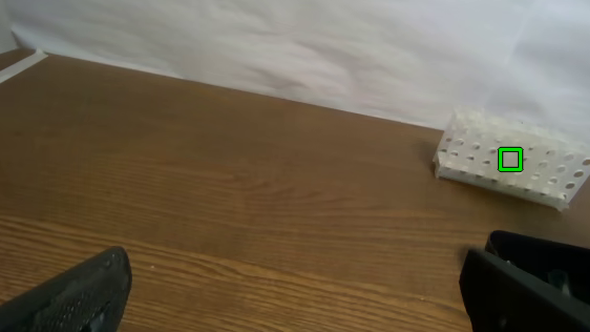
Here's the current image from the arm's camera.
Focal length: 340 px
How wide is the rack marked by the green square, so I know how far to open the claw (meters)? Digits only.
0.098

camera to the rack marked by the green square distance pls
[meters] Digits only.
0.452

